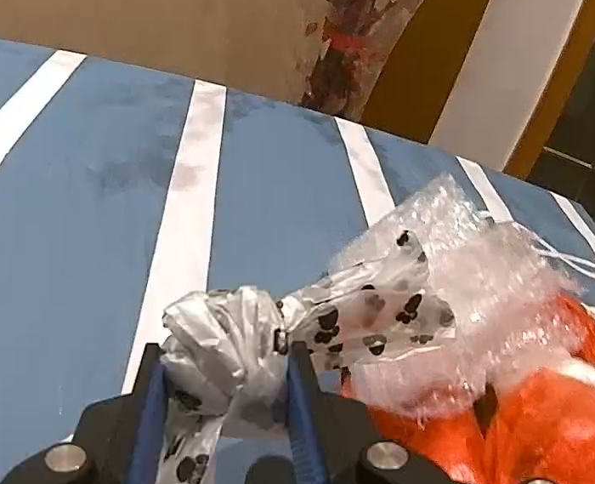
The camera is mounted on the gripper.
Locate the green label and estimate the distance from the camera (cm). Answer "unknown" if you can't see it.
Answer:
unknown
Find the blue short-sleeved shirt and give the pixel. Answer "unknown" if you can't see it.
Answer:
unknown
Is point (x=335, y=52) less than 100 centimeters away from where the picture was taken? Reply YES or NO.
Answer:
YES.
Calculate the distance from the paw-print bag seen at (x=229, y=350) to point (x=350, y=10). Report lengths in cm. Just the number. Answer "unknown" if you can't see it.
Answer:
47.8
